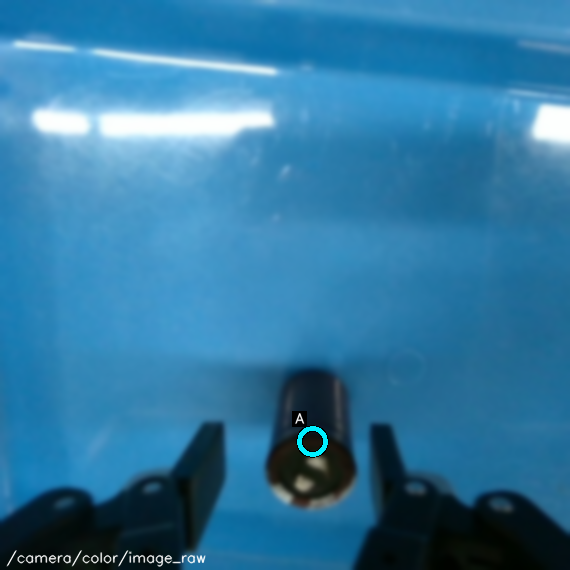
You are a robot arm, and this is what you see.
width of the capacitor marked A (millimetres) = 28
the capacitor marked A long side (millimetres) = 53
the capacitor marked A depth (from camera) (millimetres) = 149
